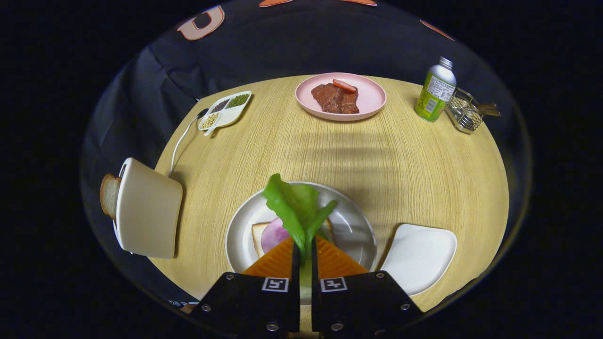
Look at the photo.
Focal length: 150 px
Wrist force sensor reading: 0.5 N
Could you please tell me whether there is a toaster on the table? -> Yes, there is.
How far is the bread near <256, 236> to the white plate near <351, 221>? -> 12.9 cm or so.
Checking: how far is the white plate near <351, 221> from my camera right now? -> The depth is 18.8 cm.
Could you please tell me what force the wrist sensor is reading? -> The wrist force sensor is reading 0.5 N.
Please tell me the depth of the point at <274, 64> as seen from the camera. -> The depth is 44.5 cm.
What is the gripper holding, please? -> A green lettuce leaf
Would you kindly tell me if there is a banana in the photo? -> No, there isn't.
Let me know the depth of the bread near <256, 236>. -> It's roughly 18.9 cm from the lens.
